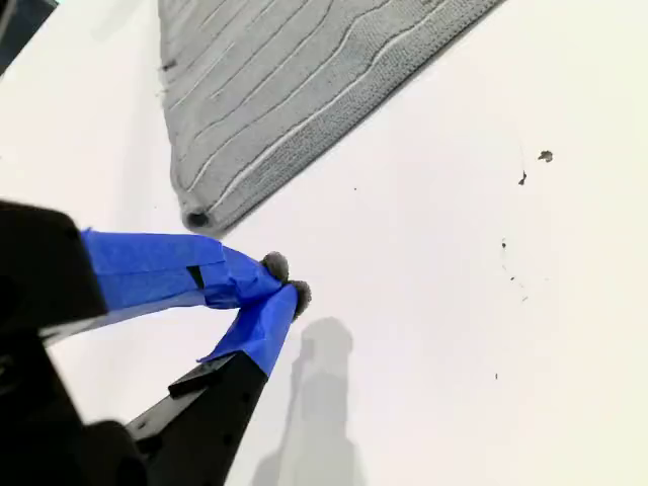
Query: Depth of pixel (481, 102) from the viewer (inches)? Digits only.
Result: 5.5
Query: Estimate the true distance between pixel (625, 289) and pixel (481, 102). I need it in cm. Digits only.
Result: 6.7
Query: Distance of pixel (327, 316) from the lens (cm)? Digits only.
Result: 15.5
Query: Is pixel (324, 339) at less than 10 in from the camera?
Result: Yep
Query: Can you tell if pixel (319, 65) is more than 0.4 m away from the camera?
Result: Nope
